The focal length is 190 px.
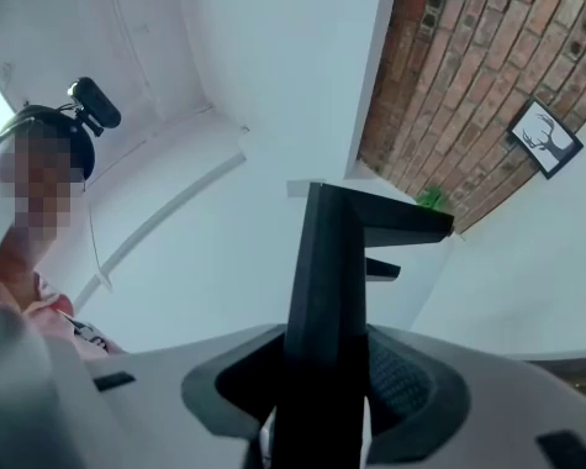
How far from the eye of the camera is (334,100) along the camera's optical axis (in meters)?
0.63

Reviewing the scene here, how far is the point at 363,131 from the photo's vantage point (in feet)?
2.60

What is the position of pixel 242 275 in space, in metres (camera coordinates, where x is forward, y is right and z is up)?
(0.898, -0.248, -0.200)

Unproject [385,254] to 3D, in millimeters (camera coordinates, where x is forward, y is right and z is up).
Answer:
(755, 407, -93)

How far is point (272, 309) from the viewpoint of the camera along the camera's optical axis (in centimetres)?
81.1

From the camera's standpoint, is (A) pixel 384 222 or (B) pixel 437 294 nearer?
(A) pixel 384 222

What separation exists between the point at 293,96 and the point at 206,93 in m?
1.28

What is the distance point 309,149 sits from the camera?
0.98m

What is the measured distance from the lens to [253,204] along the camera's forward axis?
3.562 ft

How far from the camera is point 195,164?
1213 mm

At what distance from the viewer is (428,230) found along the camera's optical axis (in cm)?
11.5

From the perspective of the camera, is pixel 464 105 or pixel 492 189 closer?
pixel 464 105

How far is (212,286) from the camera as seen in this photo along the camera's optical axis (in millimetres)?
883

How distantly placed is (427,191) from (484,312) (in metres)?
0.55

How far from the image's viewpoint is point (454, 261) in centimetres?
59.8

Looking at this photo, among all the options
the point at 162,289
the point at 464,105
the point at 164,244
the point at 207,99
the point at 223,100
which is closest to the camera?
the point at 464,105

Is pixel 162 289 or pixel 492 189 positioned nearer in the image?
pixel 492 189

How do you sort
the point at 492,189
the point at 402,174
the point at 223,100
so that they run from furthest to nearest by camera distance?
the point at 223,100 → the point at 402,174 → the point at 492,189

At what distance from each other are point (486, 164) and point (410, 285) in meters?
0.57

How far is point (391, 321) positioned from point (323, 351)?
0.72 meters

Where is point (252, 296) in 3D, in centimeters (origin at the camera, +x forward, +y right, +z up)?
(84.7, -19.3, -28.8)

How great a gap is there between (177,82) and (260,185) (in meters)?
1.35

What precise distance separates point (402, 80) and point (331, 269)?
30.99 inches
